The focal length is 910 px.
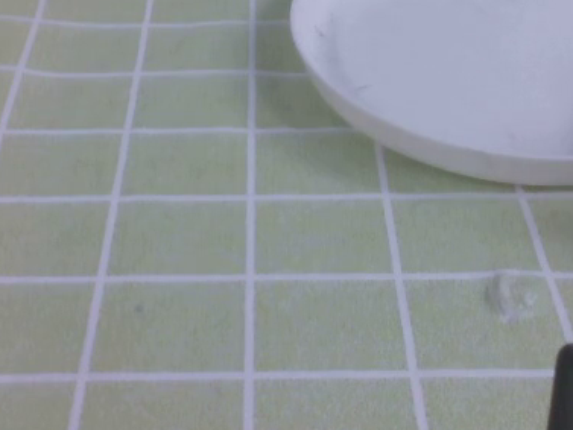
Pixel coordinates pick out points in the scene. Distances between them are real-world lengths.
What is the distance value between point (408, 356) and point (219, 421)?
0.059 m

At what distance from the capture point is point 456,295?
11.42 inches

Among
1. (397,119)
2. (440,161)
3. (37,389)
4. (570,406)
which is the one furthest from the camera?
(397,119)

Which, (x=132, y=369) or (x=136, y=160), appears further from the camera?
(x=136, y=160)

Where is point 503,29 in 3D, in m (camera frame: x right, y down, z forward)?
(0.095, -0.081, 0.406)

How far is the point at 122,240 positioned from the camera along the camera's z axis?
30.9 centimetres

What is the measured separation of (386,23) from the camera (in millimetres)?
410

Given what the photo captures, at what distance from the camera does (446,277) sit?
0.296 meters

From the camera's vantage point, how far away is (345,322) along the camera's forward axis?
28.2 cm

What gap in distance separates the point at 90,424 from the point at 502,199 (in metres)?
0.161

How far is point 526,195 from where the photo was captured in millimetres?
326

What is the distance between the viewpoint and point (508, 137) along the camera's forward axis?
348 millimetres

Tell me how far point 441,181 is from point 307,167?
49 millimetres

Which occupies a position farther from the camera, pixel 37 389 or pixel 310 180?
pixel 310 180

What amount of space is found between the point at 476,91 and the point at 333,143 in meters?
0.067

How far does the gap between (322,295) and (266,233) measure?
0.112 feet

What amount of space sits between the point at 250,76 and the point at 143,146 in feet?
0.203

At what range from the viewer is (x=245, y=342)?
0.275 meters

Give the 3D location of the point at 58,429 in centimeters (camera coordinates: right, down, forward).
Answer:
(-6.3, 5.9, 25.3)

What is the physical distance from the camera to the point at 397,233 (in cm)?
31.1

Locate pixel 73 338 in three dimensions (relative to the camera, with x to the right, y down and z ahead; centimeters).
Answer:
(-6.4, 3.7, 27.7)

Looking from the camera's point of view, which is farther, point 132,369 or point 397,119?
point 397,119

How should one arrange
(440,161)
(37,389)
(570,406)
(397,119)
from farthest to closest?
(397,119) > (440,161) > (37,389) > (570,406)
